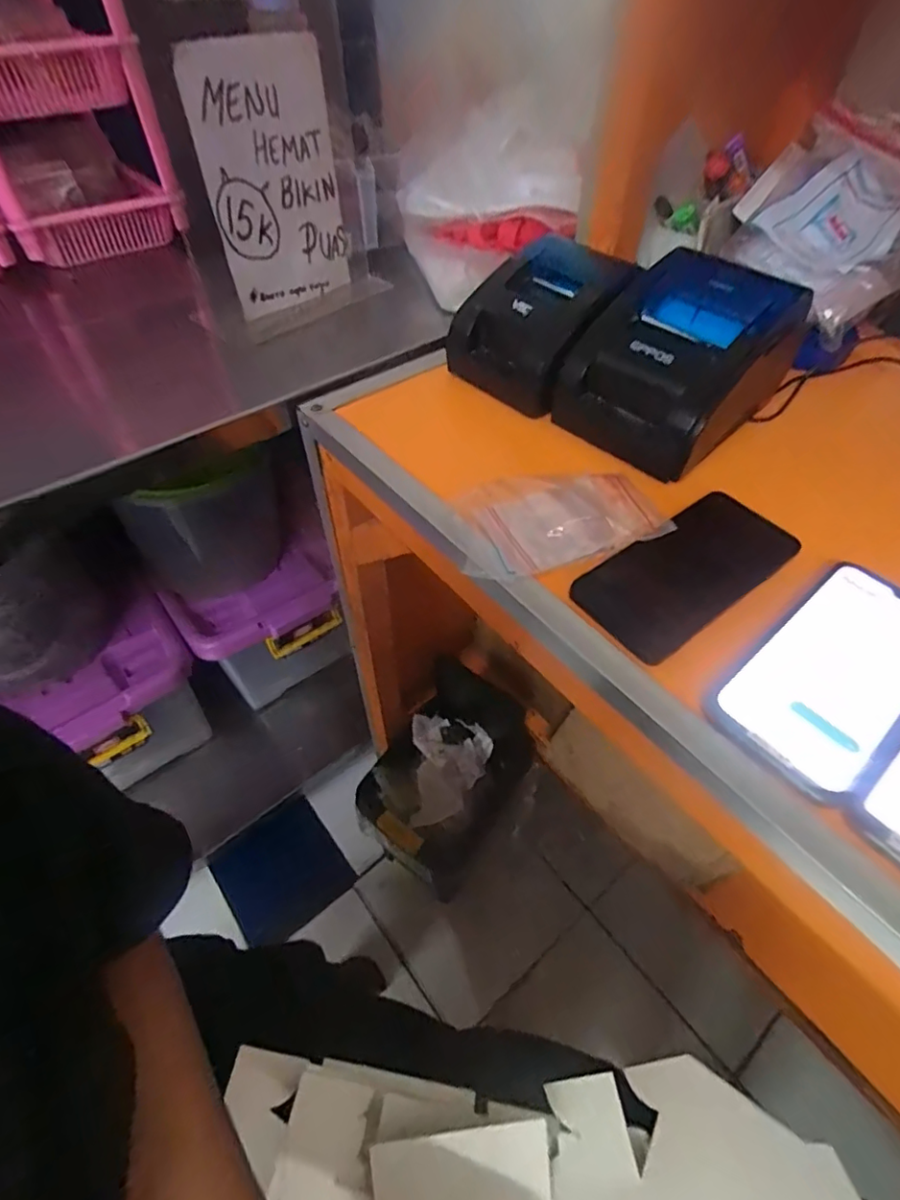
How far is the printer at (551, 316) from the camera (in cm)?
49.4
